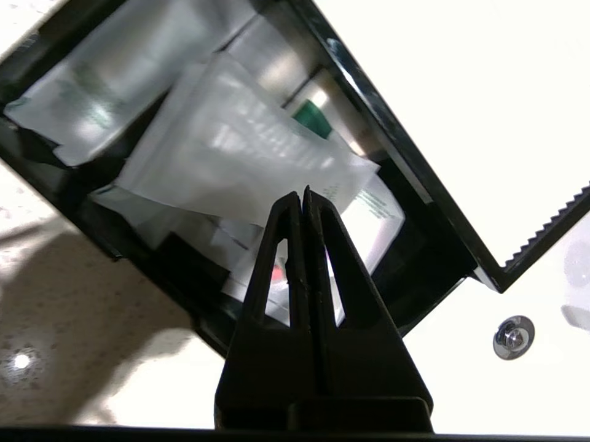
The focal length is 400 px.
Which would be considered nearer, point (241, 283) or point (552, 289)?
point (241, 283)

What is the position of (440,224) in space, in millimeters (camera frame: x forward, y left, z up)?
(188, -66, -2)

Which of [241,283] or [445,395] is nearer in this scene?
[241,283]

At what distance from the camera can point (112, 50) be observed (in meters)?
0.16

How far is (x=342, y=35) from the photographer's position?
0.15 m

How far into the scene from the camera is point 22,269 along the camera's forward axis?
195 millimetres

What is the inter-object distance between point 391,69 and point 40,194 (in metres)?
0.14

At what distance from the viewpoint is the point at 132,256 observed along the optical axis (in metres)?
0.16

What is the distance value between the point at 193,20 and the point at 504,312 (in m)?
0.45

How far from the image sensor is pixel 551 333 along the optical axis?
0.49 metres

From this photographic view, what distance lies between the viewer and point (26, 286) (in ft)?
0.65

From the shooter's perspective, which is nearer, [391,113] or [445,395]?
[391,113]

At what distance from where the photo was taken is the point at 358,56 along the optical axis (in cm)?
15.4

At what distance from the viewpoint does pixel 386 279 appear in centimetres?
22.9

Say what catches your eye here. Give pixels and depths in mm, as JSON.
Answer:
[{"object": "green label", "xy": [313, 118], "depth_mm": 186}, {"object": "packets", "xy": [238, 147], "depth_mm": 168}]

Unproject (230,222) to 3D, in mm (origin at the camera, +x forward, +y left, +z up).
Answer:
(185, 30, -1)

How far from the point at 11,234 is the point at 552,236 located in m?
0.26

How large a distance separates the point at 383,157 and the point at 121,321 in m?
0.16
